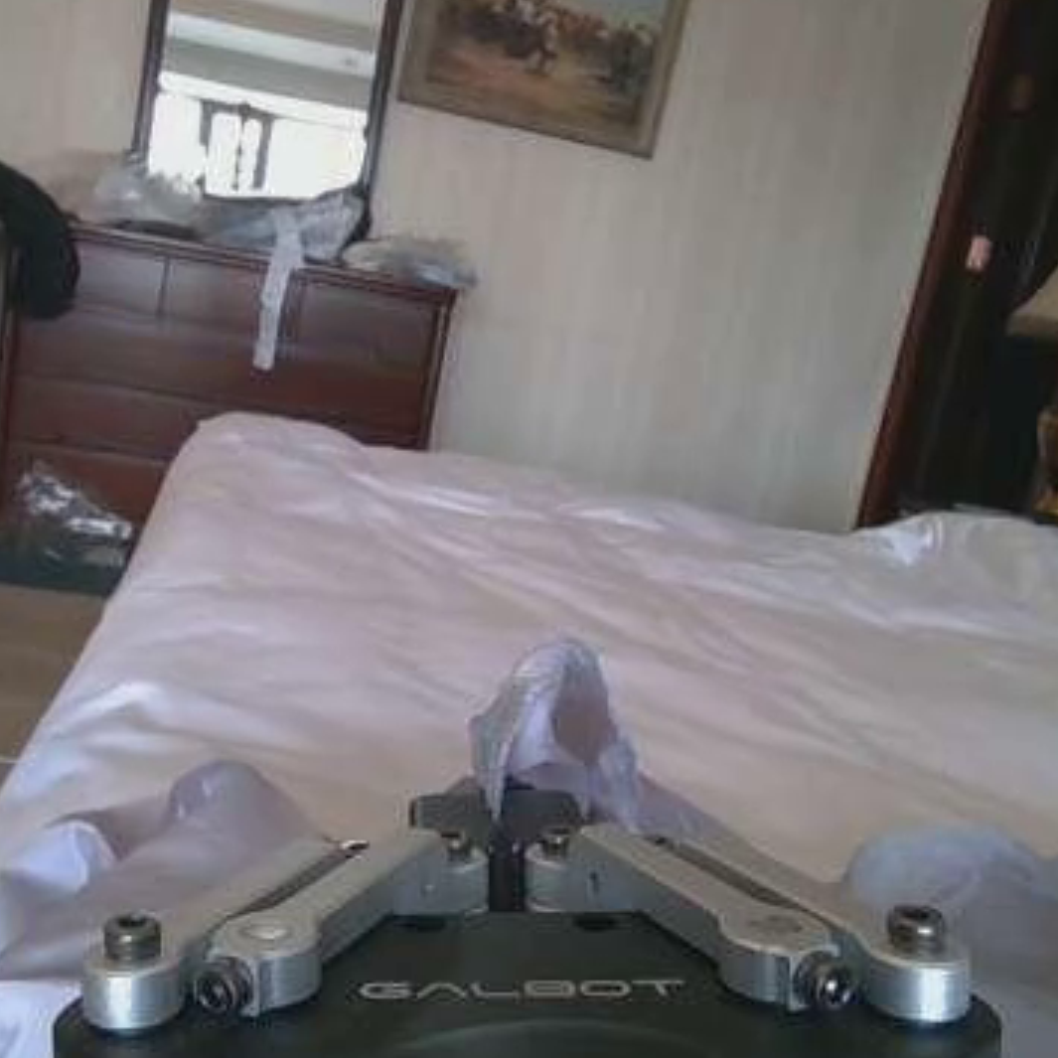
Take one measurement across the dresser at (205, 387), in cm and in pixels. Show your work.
Physical span ≈ 115.0 cm
Edges: (2, 358), (430, 419)
Span in the image = √((430 - 2)² + (419 - 358)²) = 432 px
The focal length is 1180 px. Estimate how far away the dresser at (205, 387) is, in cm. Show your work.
Depth = focal length · physical span / span in the image = 1180 · 115.0 / 432 = 314.1 cm
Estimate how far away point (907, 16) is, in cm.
365.6
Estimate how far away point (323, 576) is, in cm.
93.4
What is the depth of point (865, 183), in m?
3.760
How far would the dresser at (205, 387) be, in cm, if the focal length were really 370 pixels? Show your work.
Depth = focal length · physical span / span in the image = 370 · 115.0 / 432 = 98.5 cm
